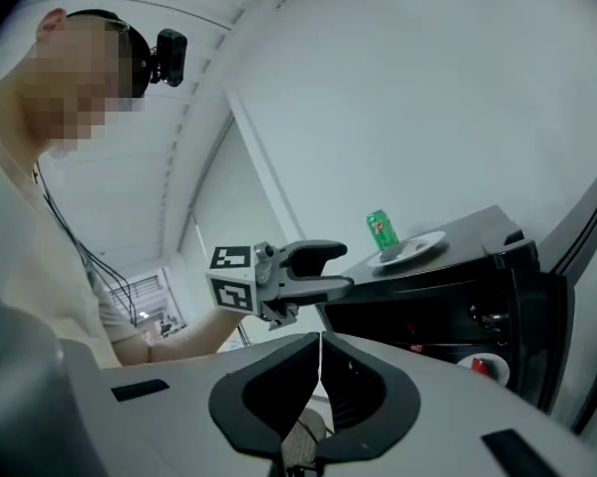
- closest to lens, point <250, 231> or point <190, 210>: Point <250, 231>.
- point <275, 277> distance from lens: 0.23m.
- farther one between point <454, 203> and point <242, 274>: Point <454, 203>.
- point <188, 281> z distance from camera: 3.36m.
- point <204, 251> camera range: 2.27m.
